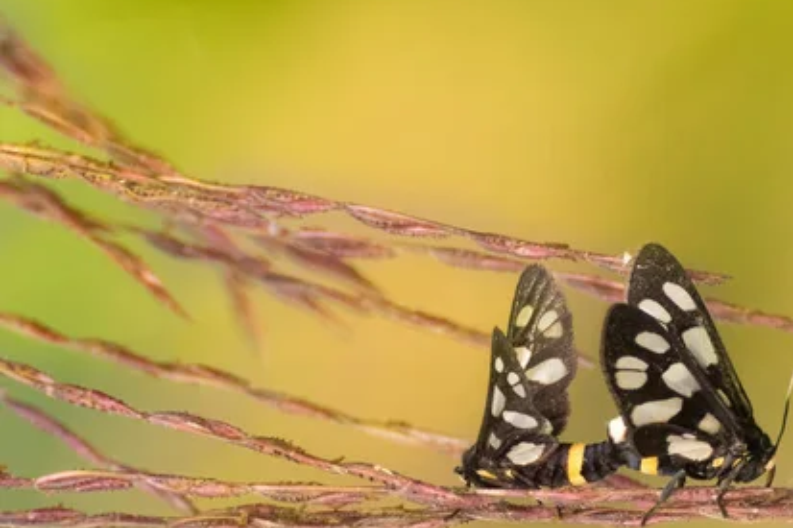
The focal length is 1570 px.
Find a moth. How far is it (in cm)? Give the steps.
Location: (678, 384)
Endpoints: (636, 258), (726, 515)
Apparent span = √((726 − 636)² + (515 − 258)²) = 272 px
Actual span ≈ 2.1 cm
Depth = focal length × actual span / apparent span = 1570 × 2.1 / 272 = 12.1 cm
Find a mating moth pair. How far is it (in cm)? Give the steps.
Location: (642, 386)
Endpoints: (488, 390), (784, 409)
Apparent span = √((784 − 488)² + (409 − 390)²) = 297 px
Actual span ≈ 2.3 cm
Depth = focal length × actual span / apparent span = 1570 × 2.3 / 297 = 12.2 cm
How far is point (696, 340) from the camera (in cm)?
12.1
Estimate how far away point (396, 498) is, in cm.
11.1
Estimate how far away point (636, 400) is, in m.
0.121
